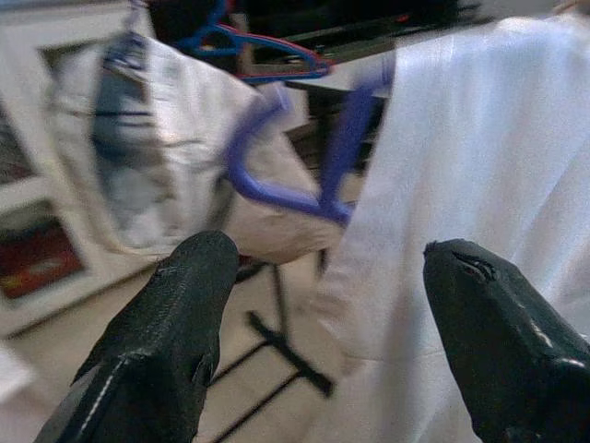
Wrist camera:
front-most of the spot at (209,371), the white cloth at (478,185): spot at (209,371)
the spot at (186,288) vs the spot at (520,227) farther: spot at (520,227)
range to the spot at (511,185) (metres): 0.12
shallower of the spot at (534,242) and the spot at (173,304): spot at (173,304)
straight-line distance the spot at (209,371) to the white cloth at (478,185) (metres): 0.09
the spot at (180,424) depth value (metres): 0.07
